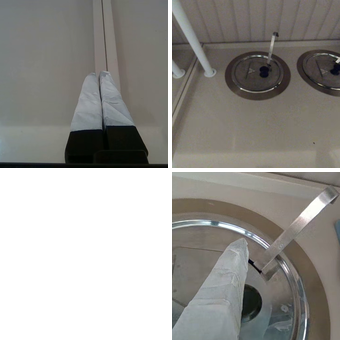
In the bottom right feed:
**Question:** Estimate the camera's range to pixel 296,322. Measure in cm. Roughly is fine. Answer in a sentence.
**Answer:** In camera coordinates, pixel 296,322 has a depth of 28 centimetres.

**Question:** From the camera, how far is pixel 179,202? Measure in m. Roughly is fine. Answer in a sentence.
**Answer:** Along the camera's viewing axis, pixel 179,202 is 0.31 metres out.

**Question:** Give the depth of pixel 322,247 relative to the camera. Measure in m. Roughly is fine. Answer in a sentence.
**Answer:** In camera coordinates, pixel 322,247 has a depth of 0.35 metres.

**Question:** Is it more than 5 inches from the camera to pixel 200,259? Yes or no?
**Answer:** Yes.

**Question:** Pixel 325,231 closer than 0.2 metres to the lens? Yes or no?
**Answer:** No.

